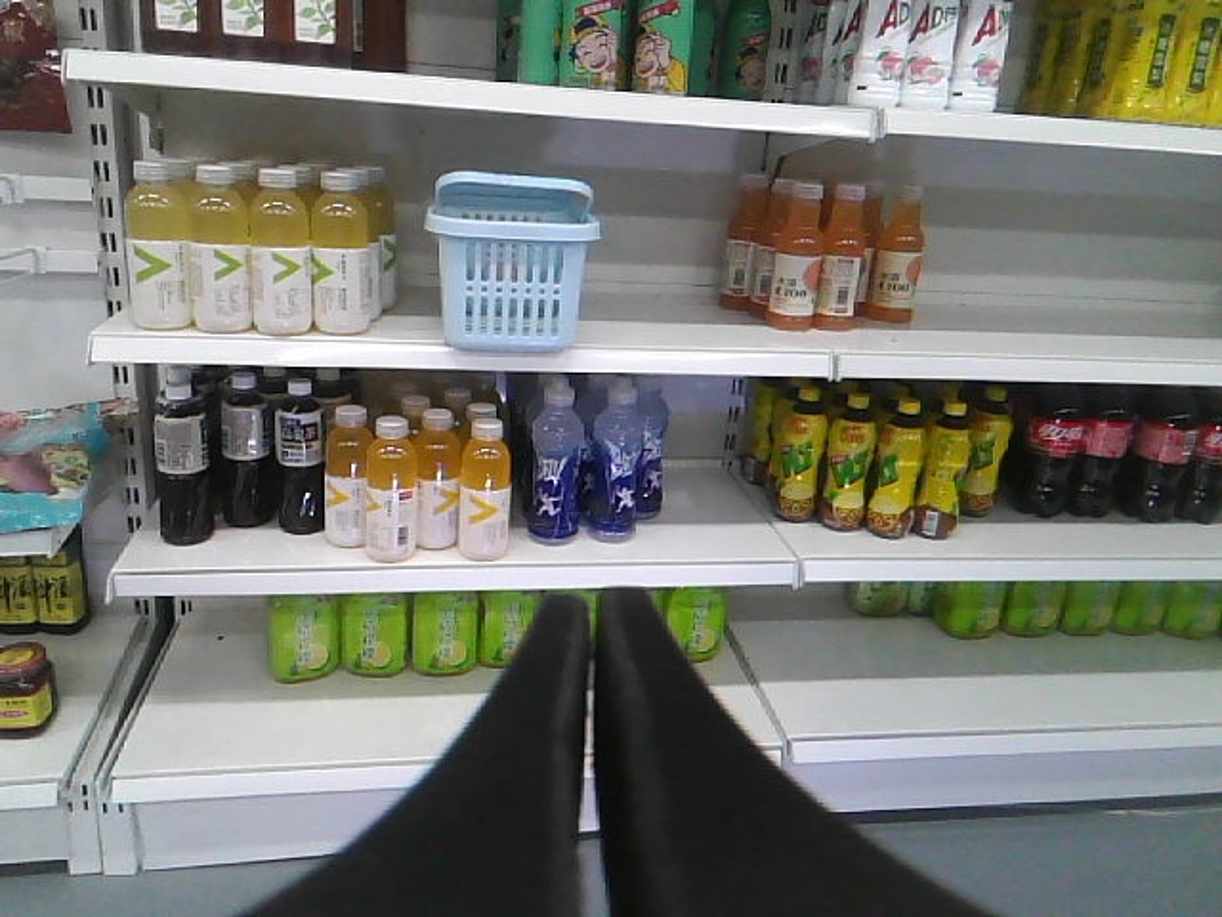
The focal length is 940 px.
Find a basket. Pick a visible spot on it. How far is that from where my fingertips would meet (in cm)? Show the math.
Where the fingertips would meet: pixel (588, 656), depth ~ 12.0 cm
Basket: pixel (506, 266), depth ~ 106.5 cm
Ahead = object depth - fingertip depth = 106.5 - 12.0 = 94.5 cm
Right of the fingertips ~ -8.9 cm
Down from the fingertips ~ -20.4 cm
Distance = sqrt(ahead**2 + right**2 + down**2) = sqrt(94.5**2 + (-8.9)**2 + (-20.4)**2) = 97.1 cm
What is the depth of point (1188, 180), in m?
1.567
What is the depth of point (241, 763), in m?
1.128
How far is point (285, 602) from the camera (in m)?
1.331
